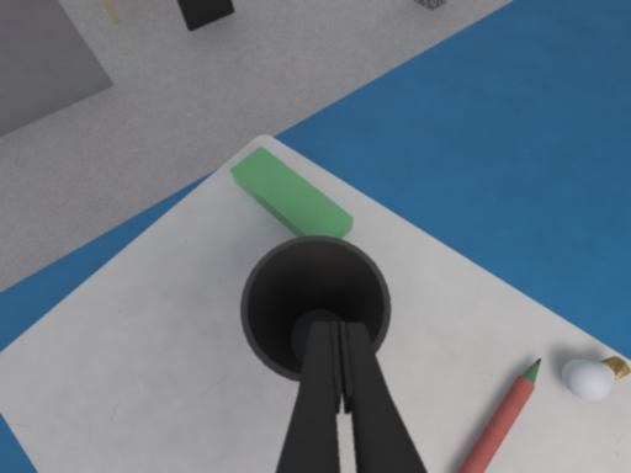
The block at (290, 196) has a depth from the camera of 26.1 centimeters.
For the point at (26, 227) versus the pen at (500, 423), closer to the camera is the pen at (500, 423).
In this image, the depth of the cup at (308, 296) is roughly 20.9 centimeters.
The straight-line distance between the point at (473, 250) and the bulb at (593, 377) is 10.5 centimeters.
The bulb at (593, 377) appears at a camera distance of 18.9 centimeters.
The point at (473, 250) appears at a camera distance of 25.6 centimeters.
The point at (269, 211) is at a depth of 27.4 centimeters.
The range from the camera to the point at (295, 95) is 155.1 centimeters.
